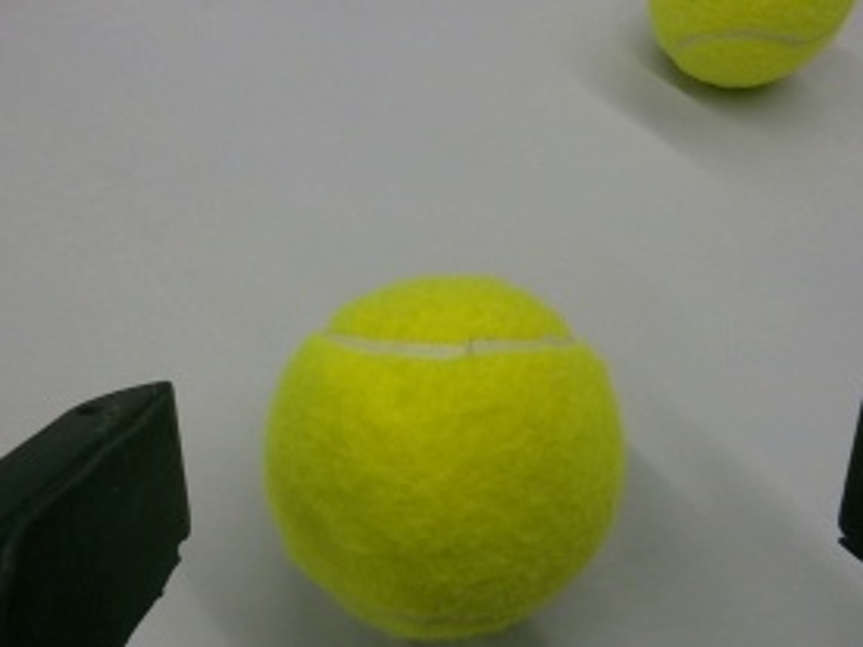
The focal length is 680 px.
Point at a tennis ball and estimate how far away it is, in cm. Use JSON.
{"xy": [445, 448], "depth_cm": 9.7}
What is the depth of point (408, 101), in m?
0.234
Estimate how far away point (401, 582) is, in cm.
10.0
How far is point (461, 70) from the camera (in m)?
0.245
